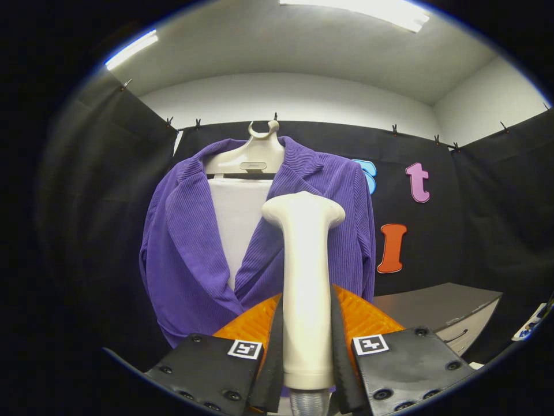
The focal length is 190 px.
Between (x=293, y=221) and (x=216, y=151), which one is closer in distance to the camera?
(x=293, y=221)

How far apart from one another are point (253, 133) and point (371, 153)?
3.001ft

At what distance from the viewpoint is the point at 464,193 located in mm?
822

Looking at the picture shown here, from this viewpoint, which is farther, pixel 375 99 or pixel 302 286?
pixel 375 99

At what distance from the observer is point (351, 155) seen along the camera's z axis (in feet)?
3.317

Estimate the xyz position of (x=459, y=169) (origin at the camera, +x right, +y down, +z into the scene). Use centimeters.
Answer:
(131.9, -36.0, 87.2)

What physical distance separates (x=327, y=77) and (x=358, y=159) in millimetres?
1652

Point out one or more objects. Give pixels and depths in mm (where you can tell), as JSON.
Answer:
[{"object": "white panel", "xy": [236, 222], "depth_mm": 301}, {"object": "cream hanger", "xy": [253, 156]}, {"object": "purple ribbed jacket", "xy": [188, 254], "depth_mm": 265}, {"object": "cream garment steamer", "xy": [306, 277], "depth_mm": 119}]

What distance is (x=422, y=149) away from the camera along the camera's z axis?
0.974 m

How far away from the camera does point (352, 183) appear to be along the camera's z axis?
0.313m

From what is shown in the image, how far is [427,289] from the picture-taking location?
51.1 cm

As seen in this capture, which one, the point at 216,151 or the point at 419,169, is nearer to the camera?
the point at 216,151

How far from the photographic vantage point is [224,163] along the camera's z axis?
0.360m

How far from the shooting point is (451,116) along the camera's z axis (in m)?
1.219

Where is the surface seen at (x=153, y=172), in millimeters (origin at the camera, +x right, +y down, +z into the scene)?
(-768, -250, 952)

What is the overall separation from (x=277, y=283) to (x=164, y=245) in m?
0.215

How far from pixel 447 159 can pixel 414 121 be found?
961 mm

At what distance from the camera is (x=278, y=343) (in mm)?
68
